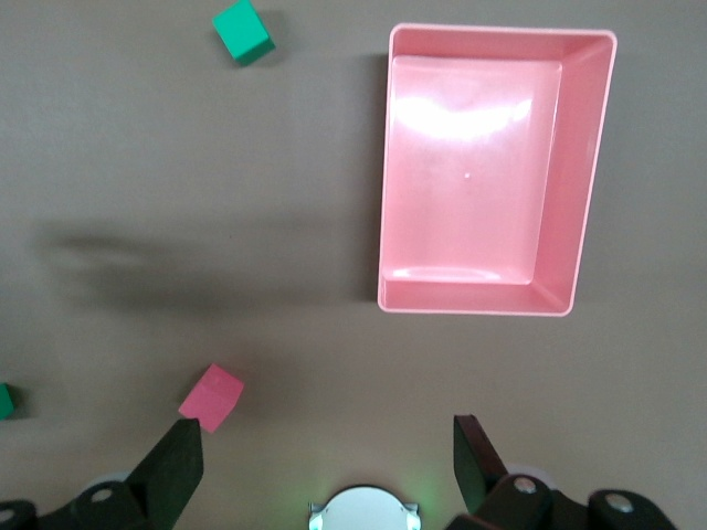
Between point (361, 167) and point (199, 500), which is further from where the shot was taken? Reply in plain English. Between point (361, 167) and point (199, 500), the one that lies farther from the camera is point (199, 500).
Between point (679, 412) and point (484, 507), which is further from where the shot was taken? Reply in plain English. Between point (679, 412) and point (484, 507), the one that lies farther from the camera is point (679, 412).
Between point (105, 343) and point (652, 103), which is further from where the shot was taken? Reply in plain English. Between point (105, 343) and point (652, 103), the one that lies farther from the camera is point (105, 343).
